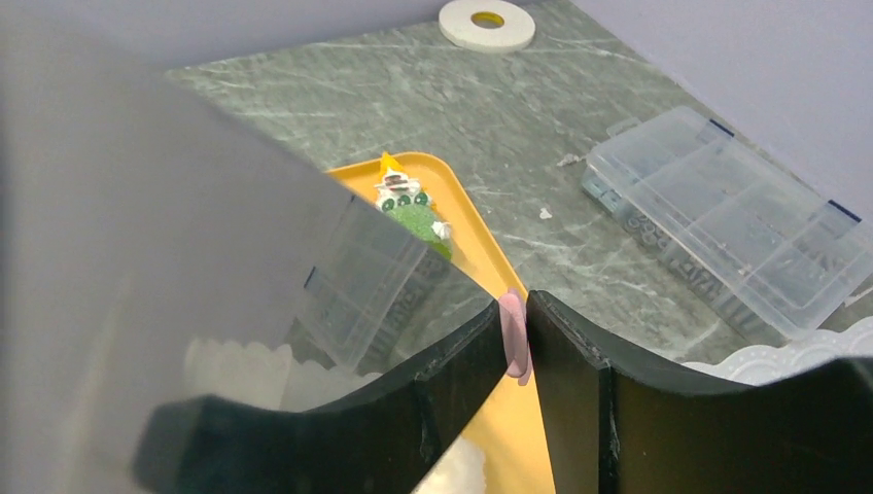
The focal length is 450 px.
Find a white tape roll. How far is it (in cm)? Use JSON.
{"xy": [489, 26], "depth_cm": 56.6}
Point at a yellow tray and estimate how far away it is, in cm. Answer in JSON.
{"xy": [504, 429], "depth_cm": 27.4}
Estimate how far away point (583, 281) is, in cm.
34.7
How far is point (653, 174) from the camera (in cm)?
36.9
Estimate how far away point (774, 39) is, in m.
0.430
